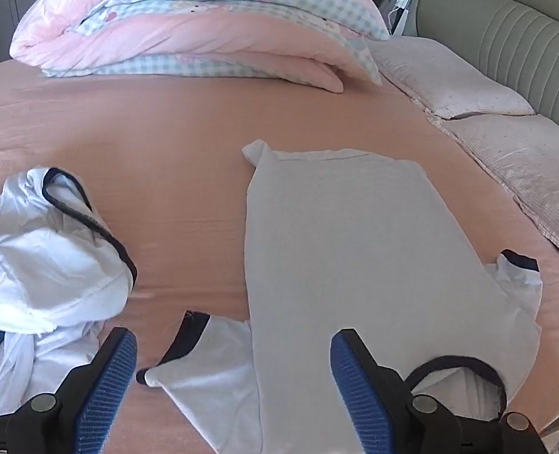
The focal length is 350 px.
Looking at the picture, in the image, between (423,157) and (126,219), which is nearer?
(126,219)

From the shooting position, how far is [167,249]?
40.7 cm

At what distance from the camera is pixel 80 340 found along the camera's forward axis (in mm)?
290

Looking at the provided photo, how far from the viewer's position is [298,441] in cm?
24.3

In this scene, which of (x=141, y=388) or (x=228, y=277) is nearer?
(x=141, y=388)

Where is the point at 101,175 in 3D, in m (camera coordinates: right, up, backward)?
(-0.281, 0.086, -0.500)

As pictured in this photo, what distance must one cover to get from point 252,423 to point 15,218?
1.089ft

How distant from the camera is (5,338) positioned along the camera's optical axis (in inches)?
9.73

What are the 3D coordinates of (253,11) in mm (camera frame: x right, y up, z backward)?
(-43, 499, -696)

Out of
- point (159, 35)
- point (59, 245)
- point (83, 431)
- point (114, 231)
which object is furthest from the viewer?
point (159, 35)

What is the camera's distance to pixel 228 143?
59.7 centimetres

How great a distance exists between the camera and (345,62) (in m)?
0.771

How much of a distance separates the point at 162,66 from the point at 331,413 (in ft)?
2.828

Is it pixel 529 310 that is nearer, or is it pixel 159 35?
pixel 529 310

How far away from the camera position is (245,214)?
46.9 centimetres

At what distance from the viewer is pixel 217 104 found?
2.333 ft

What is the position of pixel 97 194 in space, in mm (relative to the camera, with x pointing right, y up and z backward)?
(-268, 51, -466)

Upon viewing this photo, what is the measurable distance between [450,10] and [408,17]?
0.302 metres

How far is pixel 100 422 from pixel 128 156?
54.6cm

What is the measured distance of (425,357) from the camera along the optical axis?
1.005 ft

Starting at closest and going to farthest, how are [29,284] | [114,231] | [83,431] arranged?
[83,431], [29,284], [114,231]

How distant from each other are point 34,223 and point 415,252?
43.6 centimetres

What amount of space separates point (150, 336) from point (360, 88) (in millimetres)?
811
